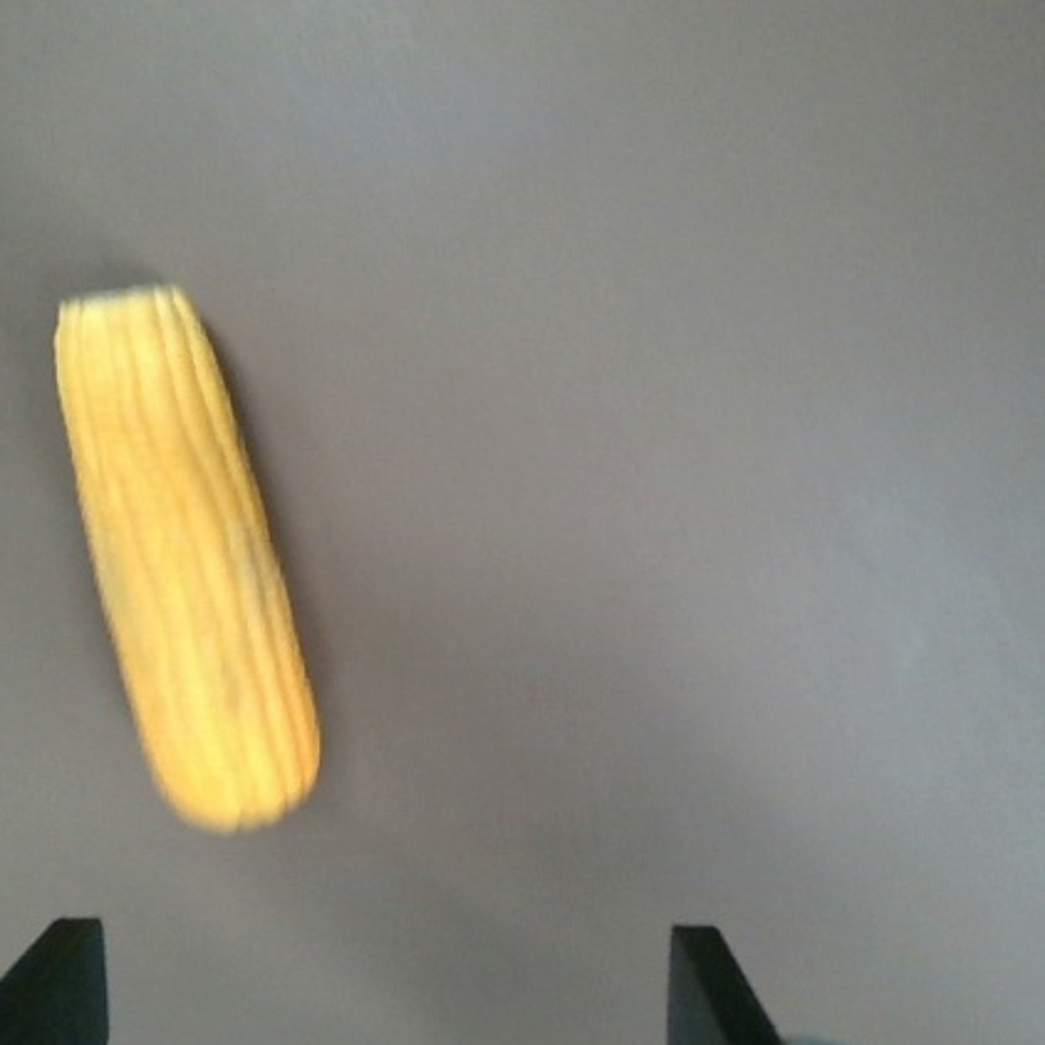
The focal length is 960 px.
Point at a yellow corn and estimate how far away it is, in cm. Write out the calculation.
Position in the image: (169, 501)
Edges: (111, 296), (257, 824)
Span in the image = sqrt((257 - 111)^2 + (824 - 296)^2) = 548 px
True span ≈ 15.2 cm
Depth = focal length * true span / span in the image = 960 * 15.2 / 548 = 26.6 cm
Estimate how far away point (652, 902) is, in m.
0.342
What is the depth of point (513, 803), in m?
0.327
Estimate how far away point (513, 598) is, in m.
0.304
